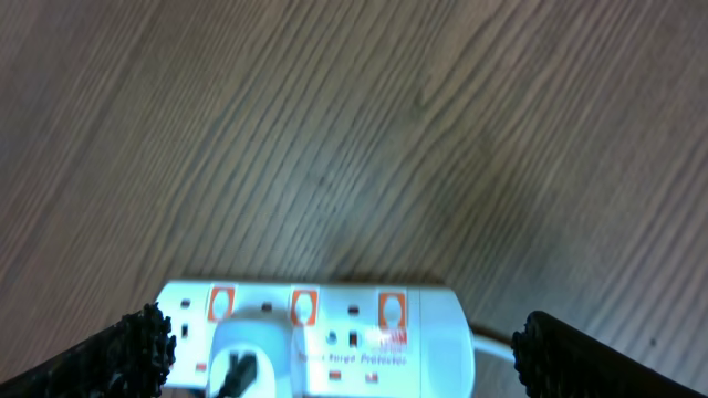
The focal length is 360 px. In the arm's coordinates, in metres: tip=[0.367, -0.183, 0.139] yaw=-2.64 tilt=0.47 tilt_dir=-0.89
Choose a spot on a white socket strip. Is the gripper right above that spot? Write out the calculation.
White socket strip: at (345, 341)
Going straight down, the gripper lands at: (371, 257)
Offset right in the picture ≈ -0.014 m
Offset up in the picture ≈ -0.046 m
Picture right, in the arm's axes = (cos(yaw), sin(yaw)) = (cos(-2.64), sin(-2.64)) = (-0.877, -0.481)
Picture up, in the arm's axes = (-sin(yaw), cos(yaw)) = (0.481, -0.877)
Move = offset right * picture right + offset up * picture up = -0.014 * (-0.877, -0.481) + (-0.046) * (0.481, -0.877) = (-0.010, 0.047) m
Target = tip + move = (0.367, -0.183) + (-0.010, 0.047) = (0.357, -0.136) m
Length of the move = sqrt((-0.010)^2 + 0.047^2) = 0.048 m
Lined up (within 0.02 m)? 0.048 >= 0.02, so no
